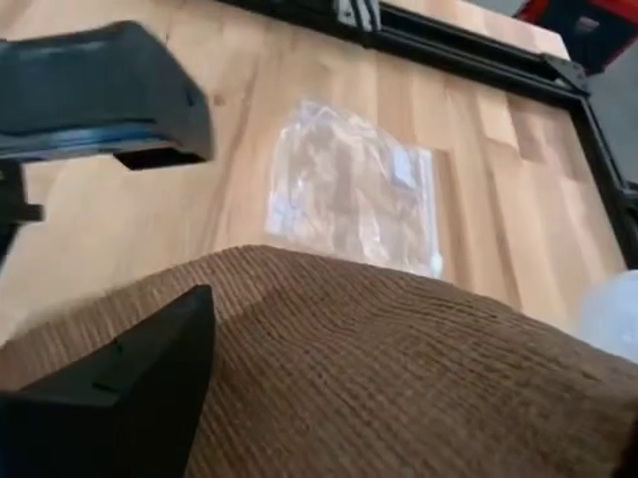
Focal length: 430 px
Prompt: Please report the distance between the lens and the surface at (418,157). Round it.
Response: 17 inches.

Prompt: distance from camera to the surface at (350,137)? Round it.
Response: 16 inches.

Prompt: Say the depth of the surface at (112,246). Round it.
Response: 11 inches.

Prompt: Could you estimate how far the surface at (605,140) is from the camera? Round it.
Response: 21 inches.

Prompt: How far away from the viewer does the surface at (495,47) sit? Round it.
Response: 22 inches.

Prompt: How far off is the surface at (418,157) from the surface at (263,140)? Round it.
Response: 6 inches.

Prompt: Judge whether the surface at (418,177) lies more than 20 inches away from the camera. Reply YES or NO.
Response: NO.

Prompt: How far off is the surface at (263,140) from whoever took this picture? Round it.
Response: 15 inches.

